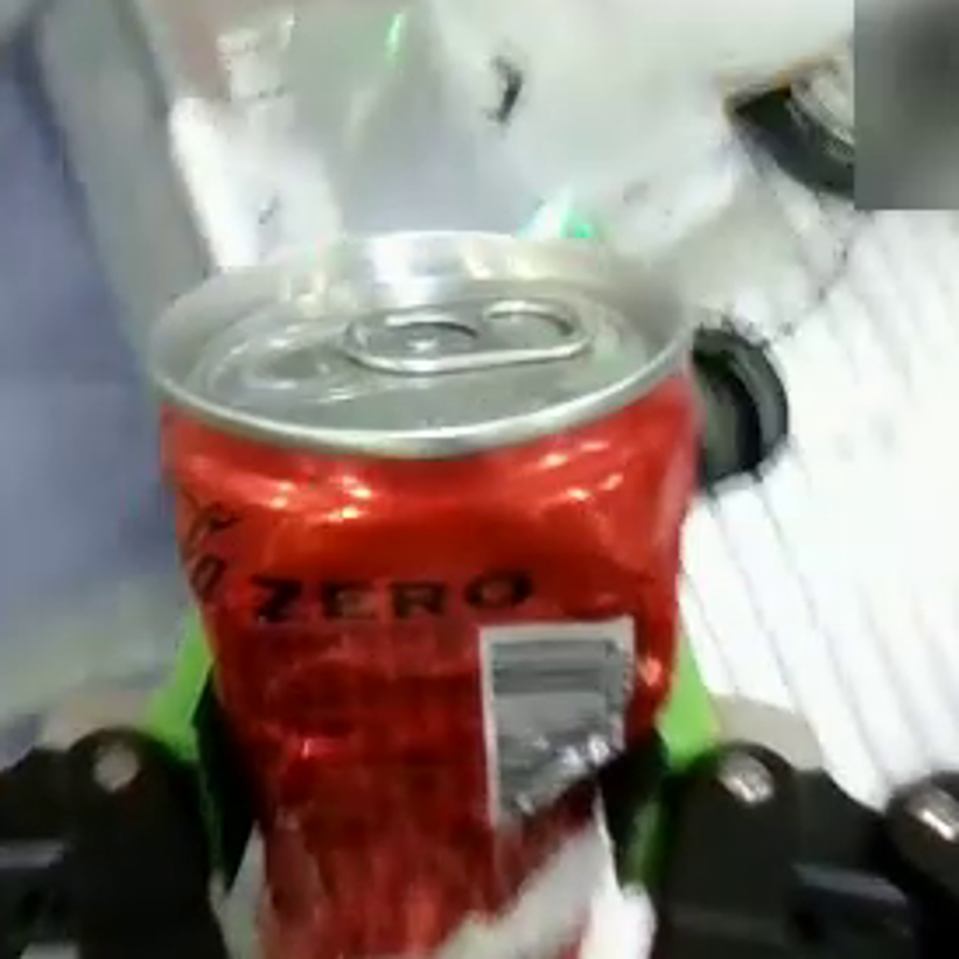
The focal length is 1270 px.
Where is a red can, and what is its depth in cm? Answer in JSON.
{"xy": [425, 432], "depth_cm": 10.3}
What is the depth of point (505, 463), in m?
0.10
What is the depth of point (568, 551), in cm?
10.3
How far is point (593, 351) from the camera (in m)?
0.11
